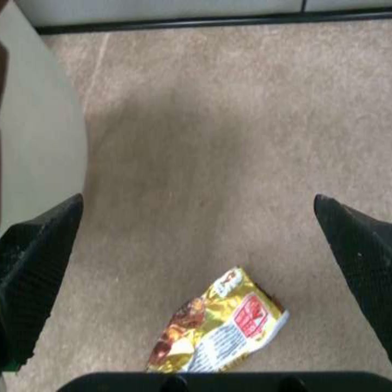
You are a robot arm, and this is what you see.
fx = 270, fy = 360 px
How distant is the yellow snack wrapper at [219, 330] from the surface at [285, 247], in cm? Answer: 13 centimetres
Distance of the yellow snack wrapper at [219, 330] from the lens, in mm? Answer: 301 millimetres
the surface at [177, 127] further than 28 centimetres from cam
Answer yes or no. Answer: Yes
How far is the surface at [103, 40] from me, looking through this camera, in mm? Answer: 528 millimetres
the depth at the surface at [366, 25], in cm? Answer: 46 centimetres
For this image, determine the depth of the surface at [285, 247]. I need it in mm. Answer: 359 millimetres
